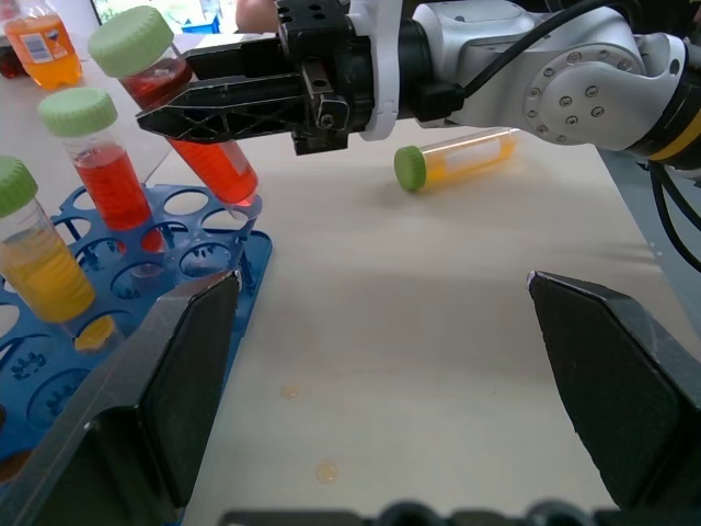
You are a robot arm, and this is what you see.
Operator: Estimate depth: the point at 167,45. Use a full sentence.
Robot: Looking through the camera, the point at 167,45 is about 17.9 centimetres away.
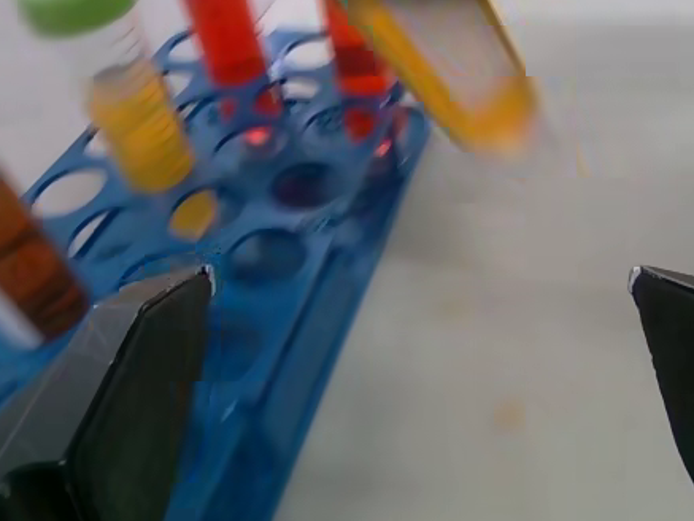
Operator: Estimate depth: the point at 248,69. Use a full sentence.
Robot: Looking through the camera, the point at 248,69 is about 27.8 centimetres away.
